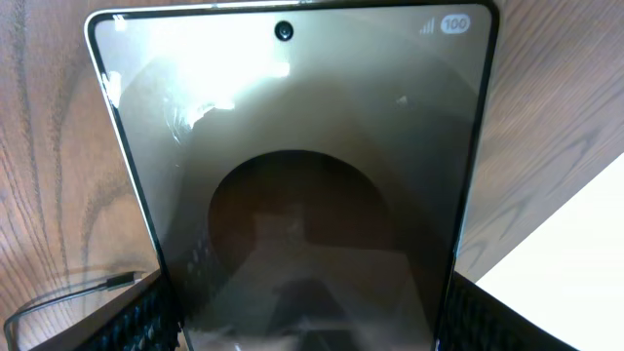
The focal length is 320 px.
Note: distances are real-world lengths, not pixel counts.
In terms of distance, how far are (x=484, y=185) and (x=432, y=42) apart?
358 millimetres

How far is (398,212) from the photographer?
2.78 inches

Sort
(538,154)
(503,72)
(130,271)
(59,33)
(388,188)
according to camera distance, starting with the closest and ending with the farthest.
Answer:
(388,188) < (59,33) < (503,72) < (130,271) < (538,154)

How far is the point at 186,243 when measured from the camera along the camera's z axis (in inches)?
2.91

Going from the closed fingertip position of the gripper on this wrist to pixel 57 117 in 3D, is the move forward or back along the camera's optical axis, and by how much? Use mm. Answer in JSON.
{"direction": "forward", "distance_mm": 93}

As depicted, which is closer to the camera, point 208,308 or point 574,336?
point 208,308

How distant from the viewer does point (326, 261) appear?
7.5 centimetres

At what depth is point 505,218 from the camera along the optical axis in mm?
444

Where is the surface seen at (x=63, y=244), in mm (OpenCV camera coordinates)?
(-209, 57, 261)

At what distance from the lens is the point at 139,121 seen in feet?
0.205

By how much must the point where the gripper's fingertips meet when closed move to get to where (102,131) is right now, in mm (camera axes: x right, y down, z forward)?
(-135, -62, 106)

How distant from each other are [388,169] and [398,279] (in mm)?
29

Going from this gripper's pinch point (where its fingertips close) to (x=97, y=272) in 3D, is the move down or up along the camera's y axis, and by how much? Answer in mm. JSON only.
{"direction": "down", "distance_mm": 57}

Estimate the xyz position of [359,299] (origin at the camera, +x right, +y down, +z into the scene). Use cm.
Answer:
(1.1, 3.1, 7.9)

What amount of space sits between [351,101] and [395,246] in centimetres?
3.5

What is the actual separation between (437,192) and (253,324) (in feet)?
0.188

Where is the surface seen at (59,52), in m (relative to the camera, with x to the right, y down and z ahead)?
(-0.135, -0.065, 0.165)

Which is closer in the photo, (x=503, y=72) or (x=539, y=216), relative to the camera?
(x=503, y=72)

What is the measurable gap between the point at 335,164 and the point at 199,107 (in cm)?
2.9

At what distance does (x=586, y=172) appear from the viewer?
41.2 centimetres

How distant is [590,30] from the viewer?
0.821 ft

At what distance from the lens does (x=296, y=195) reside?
0.227 feet

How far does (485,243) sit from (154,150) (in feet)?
1.717

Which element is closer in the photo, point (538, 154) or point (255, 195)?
point (255, 195)

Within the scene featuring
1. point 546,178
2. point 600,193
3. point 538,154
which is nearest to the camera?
point 538,154

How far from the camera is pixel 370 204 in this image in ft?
0.229

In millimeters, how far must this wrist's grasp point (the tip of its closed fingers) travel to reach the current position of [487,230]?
442
